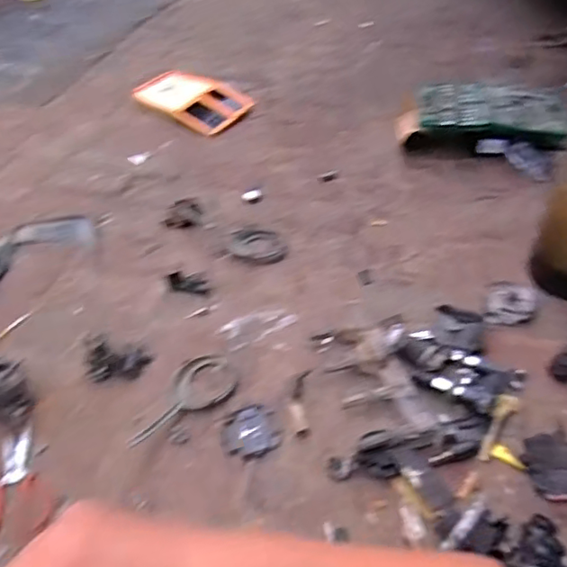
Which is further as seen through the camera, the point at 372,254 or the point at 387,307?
the point at 372,254

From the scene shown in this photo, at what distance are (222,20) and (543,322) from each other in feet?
5.14

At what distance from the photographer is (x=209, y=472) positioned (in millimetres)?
920

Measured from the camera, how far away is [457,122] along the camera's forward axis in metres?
1.40

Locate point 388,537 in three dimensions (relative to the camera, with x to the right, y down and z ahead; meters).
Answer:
(0.158, 0.384, 0.855)

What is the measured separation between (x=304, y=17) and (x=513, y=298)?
4.550 feet

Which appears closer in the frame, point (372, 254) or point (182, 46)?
point (372, 254)

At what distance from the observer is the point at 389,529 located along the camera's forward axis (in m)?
0.86

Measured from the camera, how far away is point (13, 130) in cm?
160.0

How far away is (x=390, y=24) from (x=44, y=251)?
1.38 metres

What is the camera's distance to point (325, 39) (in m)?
1.91

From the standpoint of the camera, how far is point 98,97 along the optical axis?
1.71 m

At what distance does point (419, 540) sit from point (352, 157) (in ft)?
3.20

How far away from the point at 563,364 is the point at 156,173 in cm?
103.4

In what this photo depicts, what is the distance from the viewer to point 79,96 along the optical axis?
1722 mm

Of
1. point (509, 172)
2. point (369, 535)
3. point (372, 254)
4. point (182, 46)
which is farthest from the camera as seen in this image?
point (182, 46)

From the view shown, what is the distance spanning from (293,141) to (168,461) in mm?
955

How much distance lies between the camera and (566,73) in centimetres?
168.4

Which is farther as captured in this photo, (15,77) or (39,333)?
(15,77)

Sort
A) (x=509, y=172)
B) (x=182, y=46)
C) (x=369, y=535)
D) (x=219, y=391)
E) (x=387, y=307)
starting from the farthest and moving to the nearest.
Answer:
(x=182, y=46) → (x=509, y=172) → (x=387, y=307) → (x=219, y=391) → (x=369, y=535)

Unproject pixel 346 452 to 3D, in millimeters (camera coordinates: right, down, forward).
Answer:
(105, 279, 936)

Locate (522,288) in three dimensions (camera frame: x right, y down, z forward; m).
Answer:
(0.485, 0.010, 1.149)

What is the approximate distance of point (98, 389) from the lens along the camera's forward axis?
1.04m
